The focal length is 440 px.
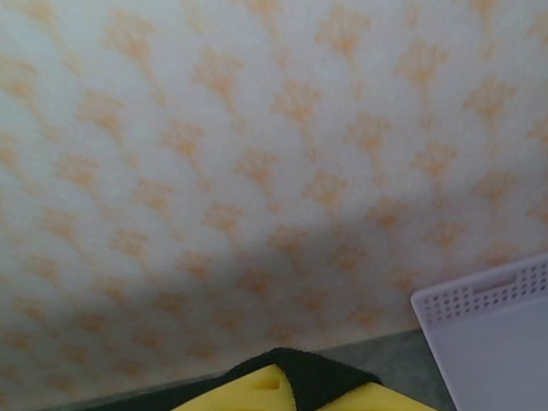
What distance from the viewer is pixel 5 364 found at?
2.567ft

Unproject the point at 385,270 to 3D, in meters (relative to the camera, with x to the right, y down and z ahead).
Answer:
(0.167, 0.096, 0.636)

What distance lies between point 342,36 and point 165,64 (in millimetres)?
190

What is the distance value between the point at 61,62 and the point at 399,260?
49.1 cm

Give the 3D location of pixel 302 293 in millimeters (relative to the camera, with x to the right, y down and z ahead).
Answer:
(44, 136, 666)

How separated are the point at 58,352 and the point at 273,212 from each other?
475 millimetres

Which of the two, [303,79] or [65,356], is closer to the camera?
[303,79]

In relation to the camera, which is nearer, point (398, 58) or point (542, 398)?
point (398, 58)

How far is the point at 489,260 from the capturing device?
0.620 metres

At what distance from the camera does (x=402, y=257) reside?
62.1 cm

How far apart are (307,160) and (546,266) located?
39.0 cm

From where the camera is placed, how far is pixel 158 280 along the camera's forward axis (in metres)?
0.657

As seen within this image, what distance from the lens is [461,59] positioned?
0.462 meters

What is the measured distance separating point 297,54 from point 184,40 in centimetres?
11.9

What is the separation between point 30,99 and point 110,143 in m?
0.093

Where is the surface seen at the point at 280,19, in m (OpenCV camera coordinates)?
(0.007, -0.189, 0.448)

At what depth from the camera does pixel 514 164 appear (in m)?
0.531

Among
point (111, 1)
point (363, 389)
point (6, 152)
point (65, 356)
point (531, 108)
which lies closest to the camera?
point (363, 389)

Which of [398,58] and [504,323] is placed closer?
[398,58]

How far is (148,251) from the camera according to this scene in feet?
2.057

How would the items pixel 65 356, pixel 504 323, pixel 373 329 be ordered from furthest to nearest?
pixel 65 356, pixel 373 329, pixel 504 323

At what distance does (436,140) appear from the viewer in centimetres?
51.7

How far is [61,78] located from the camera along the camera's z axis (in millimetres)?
491
